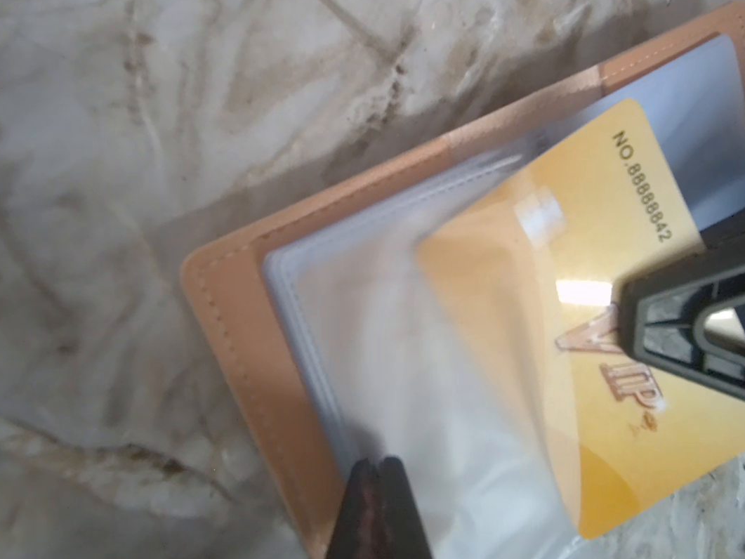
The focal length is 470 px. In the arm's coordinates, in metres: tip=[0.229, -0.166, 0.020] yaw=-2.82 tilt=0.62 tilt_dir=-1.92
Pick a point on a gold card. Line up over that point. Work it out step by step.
Gold card: pixel (550, 362)
Going straight down, the gripper lands at: (359, 462)
Error right in the picture ~ 0.038 m
Error up in the picture ~ 0.020 m
Picture right, in the arm's axes = (cos(yaw), sin(yaw)) = (cos(-2.82), sin(-2.82)) = (-0.949, -0.316)
Picture up, in the arm's axes = (-sin(yaw), cos(yaw)) = (0.316, -0.949)
Move = error right * picture right + error up * picture up = 0.038 * (-0.949, -0.316) + 0.020 * (0.316, -0.949) = (-0.030, -0.031) m
Target = tip + move = (0.229, -0.166) + (-0.030, -0.031) = (0.199, -0.197) m
Distance to move = sqrt((-0.030)**2 + (-0.031)**2) = 0.043 m
Lined up before the move (within 0.02 m)? 0.043 >= 0.02, so no
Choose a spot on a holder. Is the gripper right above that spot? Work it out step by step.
Holder: pixel (236, 346)
Going straight down, the gripper lands at: (359, 462)
Error right in the picture ~ -0.027 m
Error up in the picture ~ 0.028 m
Picture right, in the arm's axes = (cos(yaw), sin(yaw)) = (cos(-2.82), sin(-2.82)) = (-0.949, -0.316)
Picture up, in the arm's axes = (-sin(yaw), cos(yaw)) = (0.316, -0.949)
Move = error right * picture right + error up * picture up = -0.027 * (-0.949, -0.316) + 0.028 * (0.316, -0.949) = (0.034, -0.018) m
Target = tip + move = (0.229, -0.166) + (0.034, -0.018) = (0.263, -0.184) m
Distance to move = sqrt(0.034**2 + (-0.018)**2) = 0.038 m
Lined up (within 0.02 m)? 0.038 >= 0.02, so no
